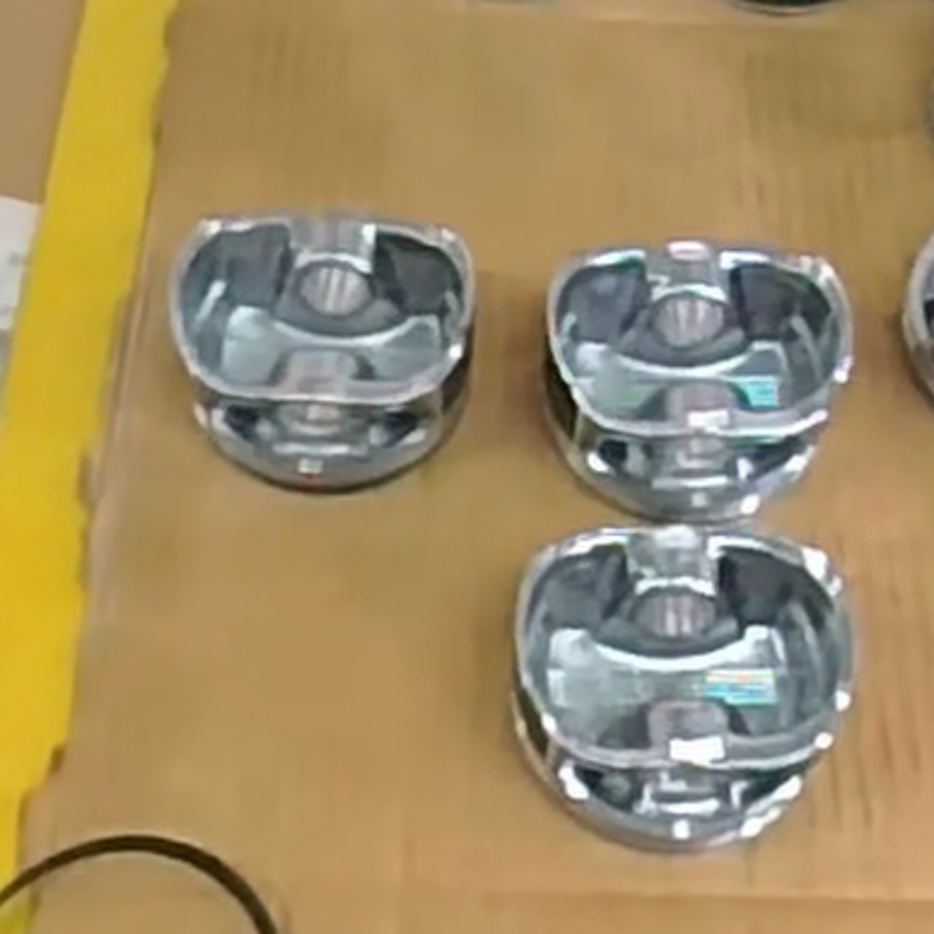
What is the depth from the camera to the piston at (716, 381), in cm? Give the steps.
Opposite edges: (543, 379), (849, 379)
Real size parallel to the image plane ≈ 9.1 cm
Apparent size = 849 − 543 = 306 px
Focal length ≈ 1740 px
Distance from the camera = focal length × real size / apparent size = 1740 × 9.1 / 306 = 51.7 cm
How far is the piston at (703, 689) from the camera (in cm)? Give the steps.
Opposite edges: (511, 689), (854, 689)
Real size parallel to the image plane ≈ 9.2 cm
Apparent size = 854 − 511 = 343 px
Distance from the camera = focal length × real size / apparent size = 1740 × 9.2 / 343 = 46.7 cm
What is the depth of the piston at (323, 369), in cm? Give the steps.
Opposite edges: (171, 338), (473, 338)
Real size parallel to the image plane ≈ 9.0 cm
Apparent size = 473 − 171 = 302 px
Distance from the camera = focal length × real size / apparent size = 1740 × 9.0 / 302 = 51.9 cm
